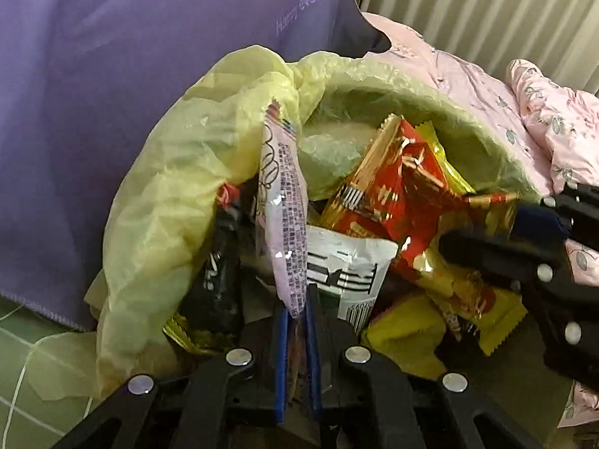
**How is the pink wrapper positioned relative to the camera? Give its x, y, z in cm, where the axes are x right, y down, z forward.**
(-0.4, -0.4, 10.1)

